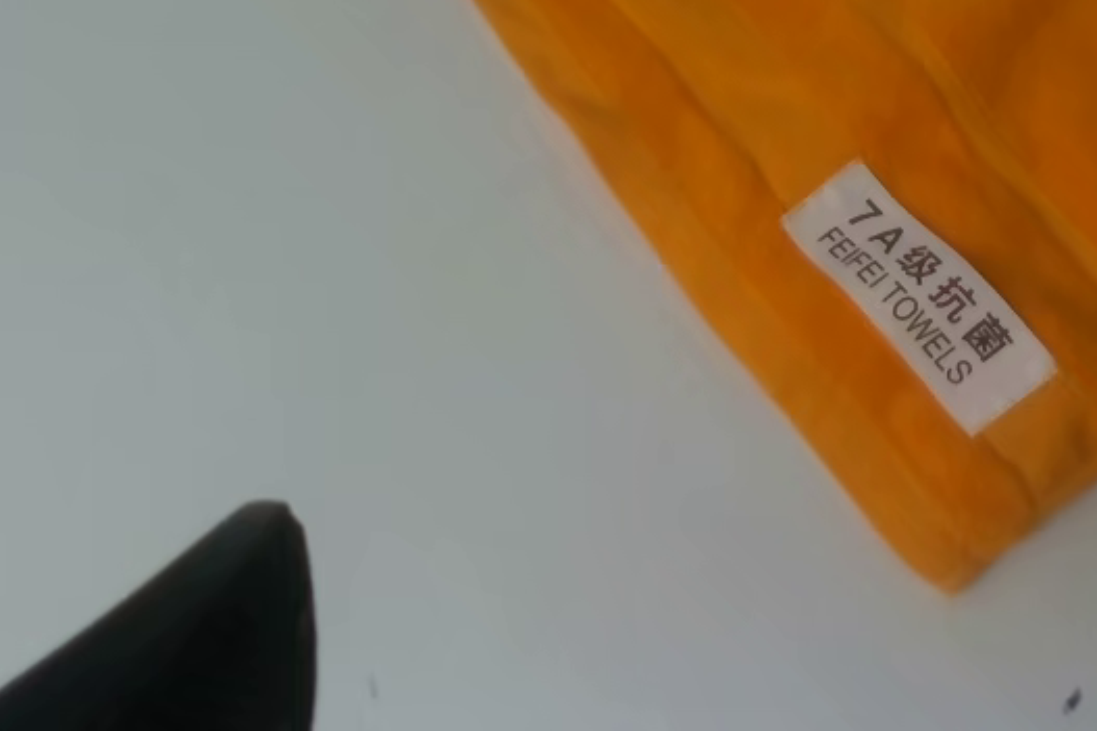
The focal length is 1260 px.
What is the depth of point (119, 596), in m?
0.339
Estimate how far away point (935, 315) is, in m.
0.340
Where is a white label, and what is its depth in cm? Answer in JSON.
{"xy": [919, 292], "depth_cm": 34.1}
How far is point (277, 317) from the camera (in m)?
0.367
